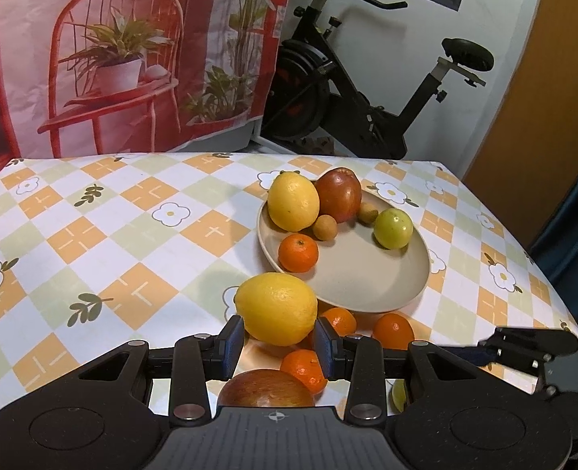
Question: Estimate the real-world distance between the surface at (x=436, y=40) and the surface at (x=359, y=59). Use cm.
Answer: 40.7

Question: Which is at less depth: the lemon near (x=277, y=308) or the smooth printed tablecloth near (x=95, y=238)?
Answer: lemon

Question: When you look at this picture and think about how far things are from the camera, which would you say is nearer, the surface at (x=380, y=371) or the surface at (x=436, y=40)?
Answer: surface at (x=380, y=371)

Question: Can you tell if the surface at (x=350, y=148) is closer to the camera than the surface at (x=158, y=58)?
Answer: No.

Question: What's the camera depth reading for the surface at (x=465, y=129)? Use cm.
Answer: 118.8

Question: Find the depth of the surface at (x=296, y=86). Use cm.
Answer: 122.9

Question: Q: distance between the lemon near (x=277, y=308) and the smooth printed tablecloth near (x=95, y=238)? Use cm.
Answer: 21.5

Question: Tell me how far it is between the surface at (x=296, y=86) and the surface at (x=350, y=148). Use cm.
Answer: 37.0

